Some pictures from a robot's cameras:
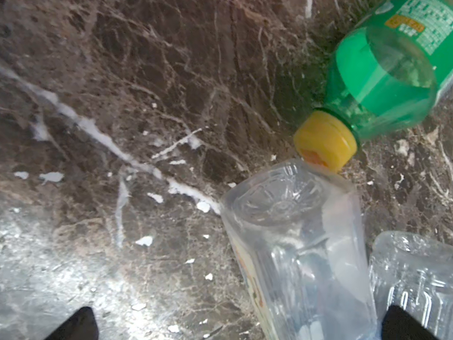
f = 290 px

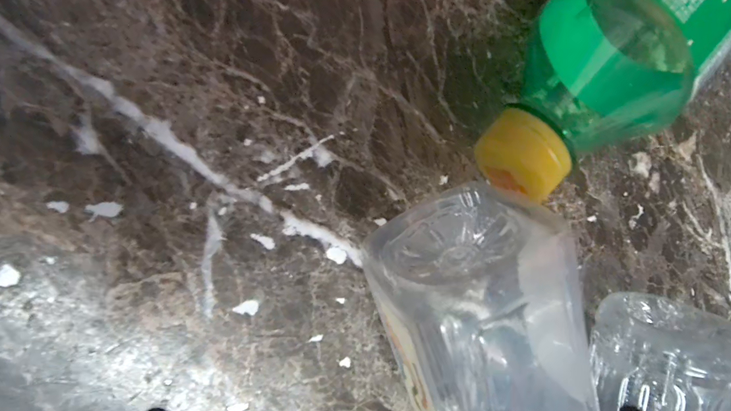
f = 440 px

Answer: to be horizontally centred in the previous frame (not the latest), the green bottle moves left.
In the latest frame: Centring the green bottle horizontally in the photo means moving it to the left.
